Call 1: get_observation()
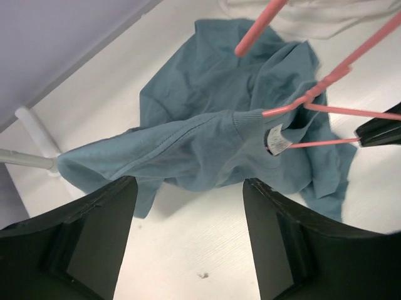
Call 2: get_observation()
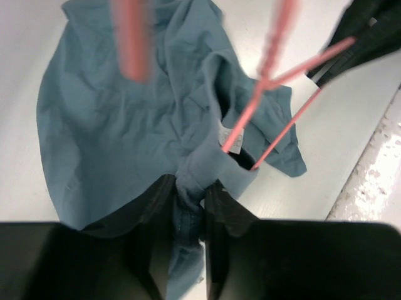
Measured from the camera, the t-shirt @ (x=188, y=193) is 13 cm away.
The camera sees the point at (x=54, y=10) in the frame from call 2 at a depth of 43 cm.
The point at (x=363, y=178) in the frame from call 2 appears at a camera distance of 43 cm.
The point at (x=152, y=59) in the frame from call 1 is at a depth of 56 cm.
